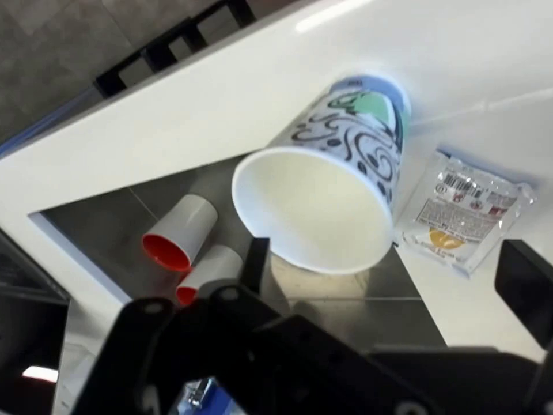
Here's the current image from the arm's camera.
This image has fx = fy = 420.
Q: Depth reading at the sink seen at (x=393, y=314)?
A. 114.1 centimeters B. 70.0 centimeters
A: B
Q: distance camera the flat packet seen at (x=461, y=214)
A. 30.1 centimeters B. 13.9 centimeters
A: A
Q: Report the depth value at the spot at (x=338, y=255).
A. 110.1 centimeters B. 22.7 centimeters C. 50.0 centimeters D. 10.3 centimeters
A: B
Q: Which is further off, the spot at (x=355, y=39) or the spot at (x=70, y=267)?
A. the spot at (x=355, y=39) B. the spot at (x=70, y=267)
A: B
